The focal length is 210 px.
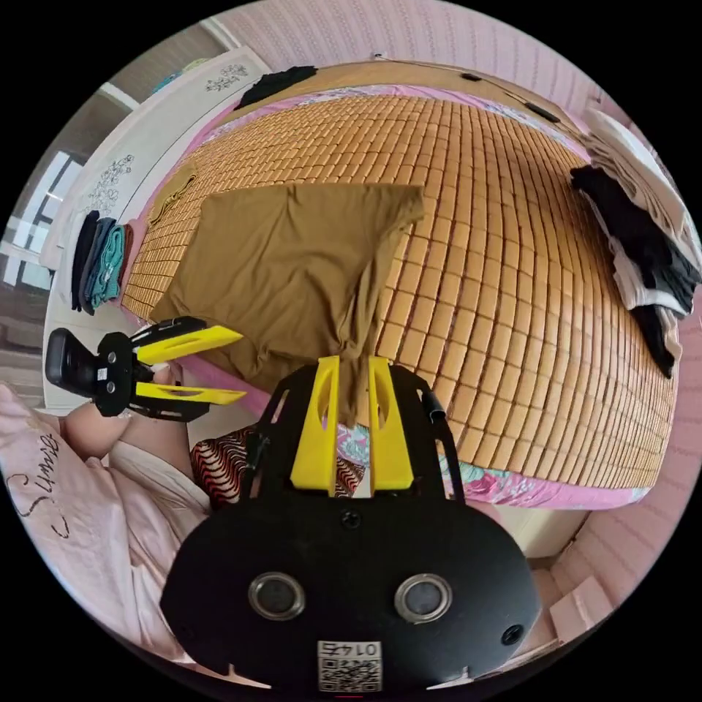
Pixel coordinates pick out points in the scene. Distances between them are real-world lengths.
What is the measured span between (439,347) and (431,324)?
0.025 metres

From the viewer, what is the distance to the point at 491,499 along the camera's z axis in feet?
0.553

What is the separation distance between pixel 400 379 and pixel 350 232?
0.201 meters

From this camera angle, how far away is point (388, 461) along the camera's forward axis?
0.204 feet

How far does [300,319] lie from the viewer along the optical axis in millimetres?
223

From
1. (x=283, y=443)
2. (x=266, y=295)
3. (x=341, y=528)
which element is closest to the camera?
(x=341, y=528)

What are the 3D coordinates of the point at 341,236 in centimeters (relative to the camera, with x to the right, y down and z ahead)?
(-0.9, -14.2, 22.2)

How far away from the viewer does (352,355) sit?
20.2cm

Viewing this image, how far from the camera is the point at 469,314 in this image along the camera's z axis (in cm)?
18.3

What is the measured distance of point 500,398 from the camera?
0.169 metres

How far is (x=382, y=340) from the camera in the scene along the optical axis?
0.203 meters

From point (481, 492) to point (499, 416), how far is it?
0.296 feet

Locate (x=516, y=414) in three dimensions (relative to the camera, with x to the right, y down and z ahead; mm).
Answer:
(171, 60, 162)

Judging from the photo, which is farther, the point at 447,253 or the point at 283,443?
the point at 447,253

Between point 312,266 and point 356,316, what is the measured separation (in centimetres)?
8.6

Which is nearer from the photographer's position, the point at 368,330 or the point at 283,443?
the point at 283,443

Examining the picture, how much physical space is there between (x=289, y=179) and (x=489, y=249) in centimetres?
33.0

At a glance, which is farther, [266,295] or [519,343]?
[266,295]

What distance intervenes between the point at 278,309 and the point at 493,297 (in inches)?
9.48

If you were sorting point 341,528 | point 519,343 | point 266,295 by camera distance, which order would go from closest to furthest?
point 341,528, point 519,343, point 266,295

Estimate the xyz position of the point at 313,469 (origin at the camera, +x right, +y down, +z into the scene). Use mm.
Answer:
(-11, 37, 60)

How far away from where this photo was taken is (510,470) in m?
0.157

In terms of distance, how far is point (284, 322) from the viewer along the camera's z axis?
0.227m
